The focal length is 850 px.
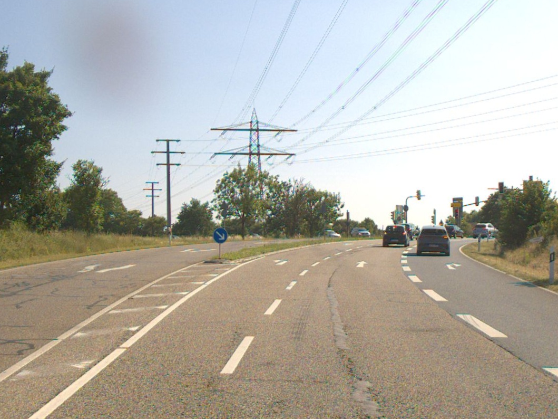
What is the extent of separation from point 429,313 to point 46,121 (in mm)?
27026

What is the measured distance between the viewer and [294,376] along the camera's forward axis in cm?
869

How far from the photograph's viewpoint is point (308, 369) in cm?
897

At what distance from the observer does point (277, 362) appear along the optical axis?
31.1 feet

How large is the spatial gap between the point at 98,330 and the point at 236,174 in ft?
223

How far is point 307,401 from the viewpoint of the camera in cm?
742

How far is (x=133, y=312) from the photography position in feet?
48.6

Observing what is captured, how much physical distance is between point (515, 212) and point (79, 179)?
26211 millimetres

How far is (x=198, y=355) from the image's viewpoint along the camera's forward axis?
32.8 feet

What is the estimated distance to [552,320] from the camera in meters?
14.7

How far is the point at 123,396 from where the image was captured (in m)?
7.58

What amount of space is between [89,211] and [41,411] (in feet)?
150

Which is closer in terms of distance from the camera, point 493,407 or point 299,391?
point 493,407

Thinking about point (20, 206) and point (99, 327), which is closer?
point (99, 327)

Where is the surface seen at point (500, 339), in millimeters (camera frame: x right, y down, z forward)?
(3111, 1739, 11963)

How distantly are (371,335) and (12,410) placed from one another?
20.1 feet

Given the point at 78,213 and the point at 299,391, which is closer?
the point at 299,391

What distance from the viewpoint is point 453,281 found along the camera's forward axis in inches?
954

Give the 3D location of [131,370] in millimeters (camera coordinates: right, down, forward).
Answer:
(-1546, 1610, 8888)

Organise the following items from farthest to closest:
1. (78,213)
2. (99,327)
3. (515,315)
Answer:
(78,213) → (515,315) → (99,327)

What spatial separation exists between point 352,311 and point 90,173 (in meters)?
38.9

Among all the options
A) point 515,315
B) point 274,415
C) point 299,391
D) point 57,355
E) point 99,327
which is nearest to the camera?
point 274,415

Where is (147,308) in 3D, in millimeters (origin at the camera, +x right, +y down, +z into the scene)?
(-2375, 1712, 15315)
